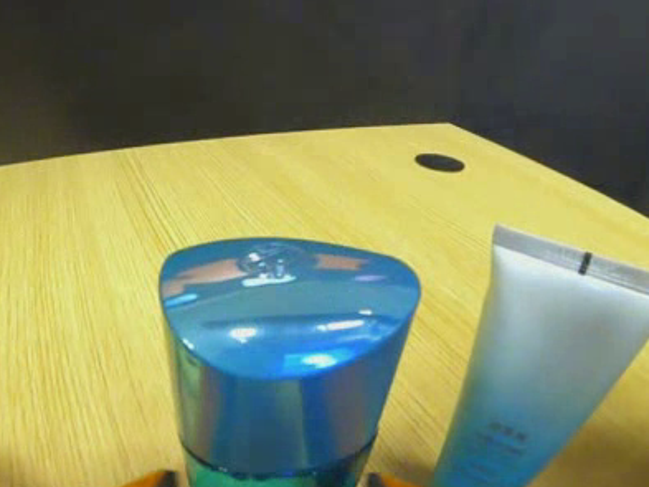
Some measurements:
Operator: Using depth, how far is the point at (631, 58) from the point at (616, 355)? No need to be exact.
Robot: 74 centimeters
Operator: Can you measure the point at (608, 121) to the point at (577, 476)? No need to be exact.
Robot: 69 centimeters
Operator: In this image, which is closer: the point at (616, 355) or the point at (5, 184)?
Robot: the point at (616, 355)
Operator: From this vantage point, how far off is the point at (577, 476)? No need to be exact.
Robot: 21 centimeters
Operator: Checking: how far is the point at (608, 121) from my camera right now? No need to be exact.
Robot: 72 centimeters
